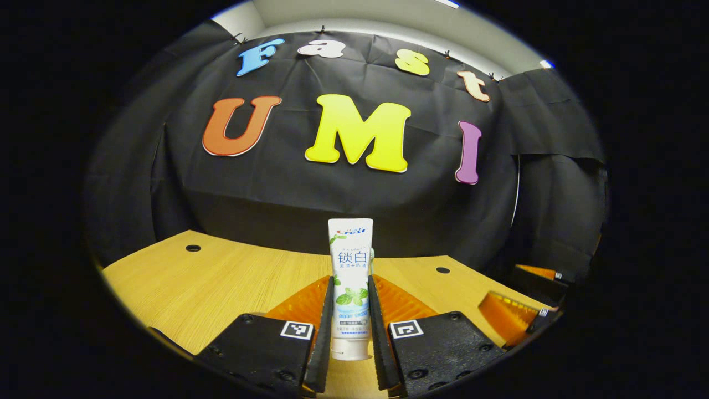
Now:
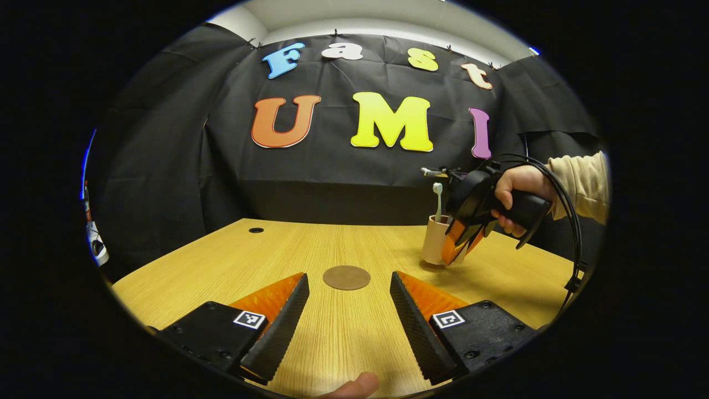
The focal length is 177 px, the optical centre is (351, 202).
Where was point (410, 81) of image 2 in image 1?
[392, 85]
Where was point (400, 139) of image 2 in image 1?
[367, 155]
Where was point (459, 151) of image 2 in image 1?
[439, 173]
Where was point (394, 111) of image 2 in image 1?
[364, 119]
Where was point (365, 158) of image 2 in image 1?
[320, 177]
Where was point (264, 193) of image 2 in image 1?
[207, 207]
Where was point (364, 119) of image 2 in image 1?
[325, 127]
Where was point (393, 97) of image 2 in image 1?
[366, 103]
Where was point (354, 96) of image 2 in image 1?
[319, 99]
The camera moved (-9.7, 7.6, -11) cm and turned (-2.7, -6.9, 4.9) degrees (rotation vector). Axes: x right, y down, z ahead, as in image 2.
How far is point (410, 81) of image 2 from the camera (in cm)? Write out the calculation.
In image 1: (392, 85)
Lens distortion: too large to triangulate
Estimated depth ≈ 62.0 cm
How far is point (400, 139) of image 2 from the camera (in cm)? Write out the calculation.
In image 1: (367, 155)
Lens distortion: too large to triangulate
Estimated depth ≈ 64.4 cm
